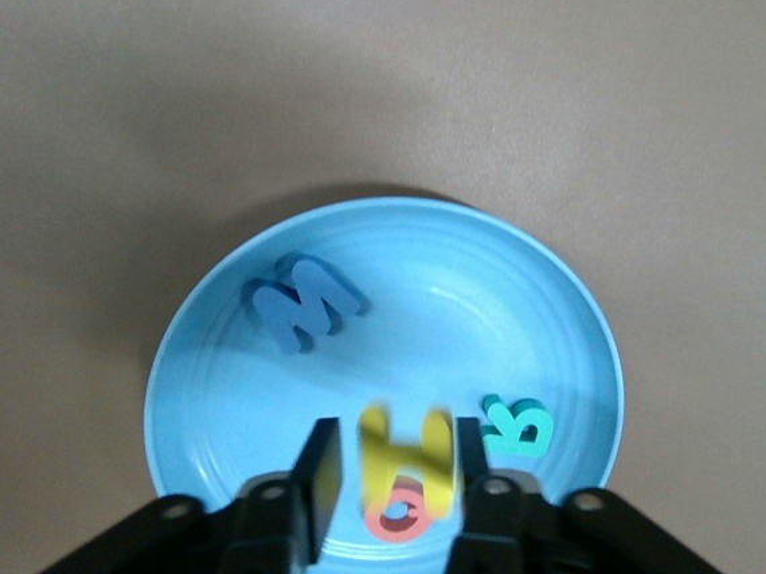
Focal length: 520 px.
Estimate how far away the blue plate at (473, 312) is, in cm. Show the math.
True size ≈ 18.9 cm
Opposite edges: (148, 385), (621, 385)
Apparent size = 621 - 148 = 473 px
Depth = focal length * true size / apparent size = 520 * 18.9 / 473 = 20.8 cm
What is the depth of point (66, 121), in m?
0.195
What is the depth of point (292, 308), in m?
0.210
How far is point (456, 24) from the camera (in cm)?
20.5
